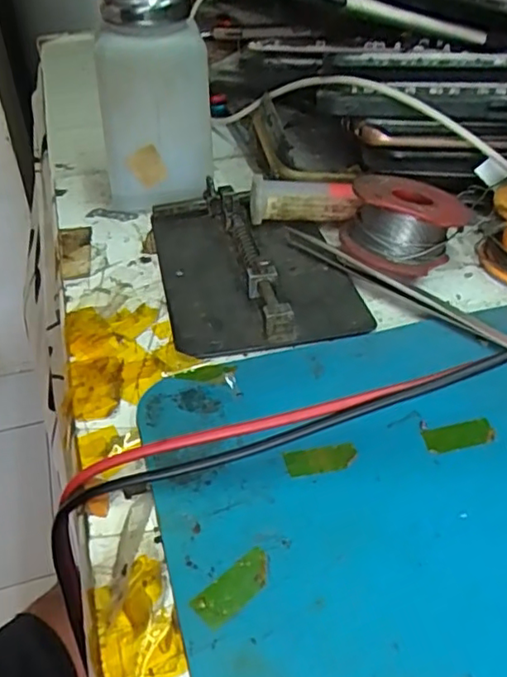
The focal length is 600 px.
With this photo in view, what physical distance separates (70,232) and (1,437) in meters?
1.291

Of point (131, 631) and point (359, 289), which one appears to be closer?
point (131, 631)

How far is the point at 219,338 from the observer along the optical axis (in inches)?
9.20

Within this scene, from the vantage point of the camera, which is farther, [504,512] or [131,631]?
[504,512]

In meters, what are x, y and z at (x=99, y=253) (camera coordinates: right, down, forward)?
(-0.073, -0.040, 0.285)

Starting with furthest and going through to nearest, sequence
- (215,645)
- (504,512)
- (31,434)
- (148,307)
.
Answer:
(31,434) → (148,307) → (504,512) → (215,645)

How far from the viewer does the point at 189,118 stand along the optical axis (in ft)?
0.942

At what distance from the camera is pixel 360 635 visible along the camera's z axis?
5.77 inches

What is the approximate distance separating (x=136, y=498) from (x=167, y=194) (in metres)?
0.178

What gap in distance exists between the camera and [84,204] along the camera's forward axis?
32.9cm

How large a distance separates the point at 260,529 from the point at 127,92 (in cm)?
21.0

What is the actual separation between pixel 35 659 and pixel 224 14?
1.694 ft

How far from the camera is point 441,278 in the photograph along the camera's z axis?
268 mm

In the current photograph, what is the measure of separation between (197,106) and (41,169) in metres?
0.274

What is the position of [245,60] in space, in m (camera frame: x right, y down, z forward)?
(-0.005, -0.176, 0.385)

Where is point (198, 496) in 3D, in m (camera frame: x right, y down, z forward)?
(-0.016, 0.047, 0.177)

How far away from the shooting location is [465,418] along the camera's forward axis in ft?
0.658

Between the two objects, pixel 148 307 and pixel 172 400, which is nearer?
pixel 172 400

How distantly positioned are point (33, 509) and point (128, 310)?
145.7cm

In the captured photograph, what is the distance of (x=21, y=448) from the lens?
4.811 ft

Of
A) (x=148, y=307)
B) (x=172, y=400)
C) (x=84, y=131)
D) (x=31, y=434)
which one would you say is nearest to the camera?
(x=172, y=400)

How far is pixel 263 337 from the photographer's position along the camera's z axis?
0.233m

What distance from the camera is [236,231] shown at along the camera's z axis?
0.926 feet
